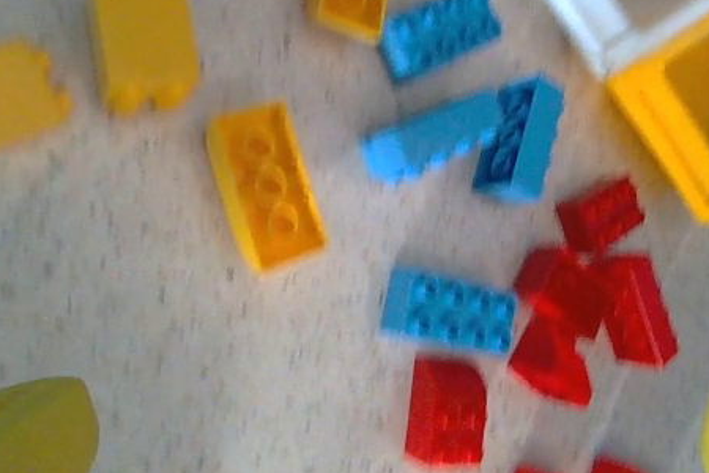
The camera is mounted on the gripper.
Q1. Taking the top-left corner as the origin, which would have the minimum y pixel coordinate, the blue brick seen at (435,33) or the blue lego seen at (511,171)?
A1. the blue brick

Q2. If the centre marker had to be moved to sit on the blue lego seen at (511,171), should the marker go right or left?
A2. right

